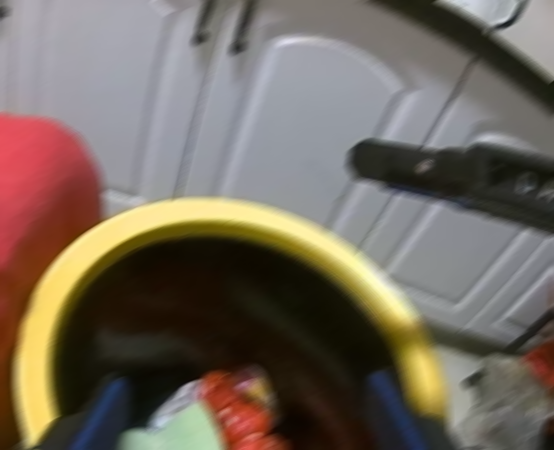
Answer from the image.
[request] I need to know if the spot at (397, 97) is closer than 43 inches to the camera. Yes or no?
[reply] Yes.
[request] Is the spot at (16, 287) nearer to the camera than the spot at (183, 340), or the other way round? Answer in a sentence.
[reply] The spot at (16, 287) is closest.
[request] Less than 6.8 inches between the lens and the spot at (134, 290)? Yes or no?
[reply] No.
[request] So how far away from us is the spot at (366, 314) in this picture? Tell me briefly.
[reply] 11.9 inches, roughly.
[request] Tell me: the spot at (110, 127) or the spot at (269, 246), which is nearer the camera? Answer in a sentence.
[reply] The closer one is the spot at (269, 246).
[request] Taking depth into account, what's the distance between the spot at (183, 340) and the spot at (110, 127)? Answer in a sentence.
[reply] They're about 19.6 inches apart.
